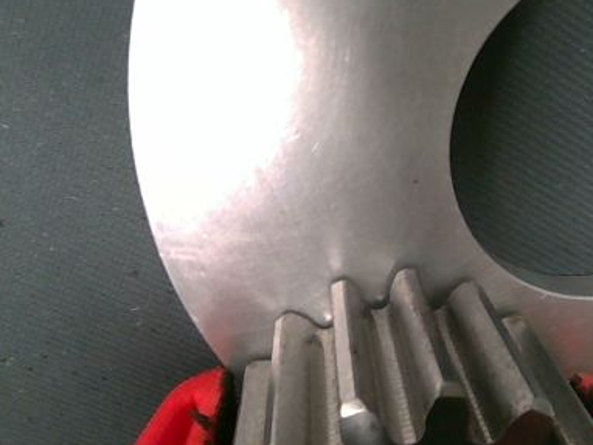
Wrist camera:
Query: In this photo, does the spot at pixel (340, 441) lie less than 10 centimetres from the point the shot was taken from?
Result: Yes.
Query: Estimate how far from the lens the round silver plate at (289, 149) is. Answer in centimetres. Number only.
Result: 8.2
Query: Please give distance of the spot at pixel (340, 441) from the round silver plate at (289, 149). Answer in centimetres. Number only.
Result: 3.8
Query: Give me the range from the camera to the spot at pixel (103, 287). Answer in centimetres. Number only.
Result: 9.8
Query: Checking: how far is the spot at pixel (45, 177) from my camera right now in centimetres? Number only.
Result: 9.2
Query: What's the length of the vector from the spot at pixel (38, 182) to the spot at pixel (536, 86) in centimetres? Number only.
Result: 7.4
